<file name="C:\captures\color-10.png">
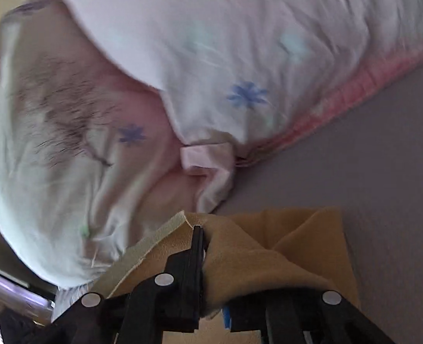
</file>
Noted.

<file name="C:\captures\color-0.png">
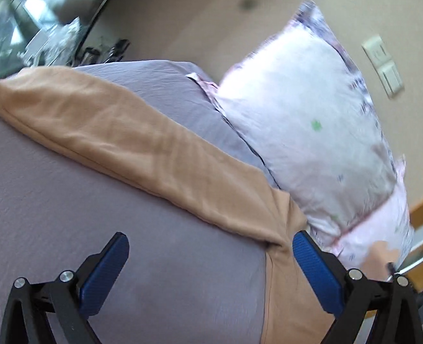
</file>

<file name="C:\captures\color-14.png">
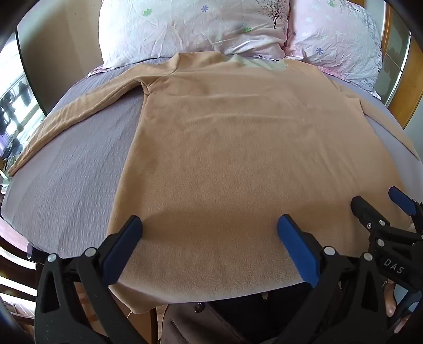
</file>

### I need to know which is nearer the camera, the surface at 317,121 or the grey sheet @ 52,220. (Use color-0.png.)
the grey sheet @ 52,220

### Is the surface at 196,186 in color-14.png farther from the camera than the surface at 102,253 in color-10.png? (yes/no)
no

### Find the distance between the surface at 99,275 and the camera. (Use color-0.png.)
67 millimetres

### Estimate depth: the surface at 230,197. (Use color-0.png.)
230 millimetres

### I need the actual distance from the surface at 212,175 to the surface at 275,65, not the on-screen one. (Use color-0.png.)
304 millimetres

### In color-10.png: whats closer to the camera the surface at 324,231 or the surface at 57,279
the surface at 324,231

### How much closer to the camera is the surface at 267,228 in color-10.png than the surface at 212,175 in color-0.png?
92 millimetres

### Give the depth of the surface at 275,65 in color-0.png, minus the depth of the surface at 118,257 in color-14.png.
295 millimetres

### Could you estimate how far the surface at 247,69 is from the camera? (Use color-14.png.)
263 millimetres

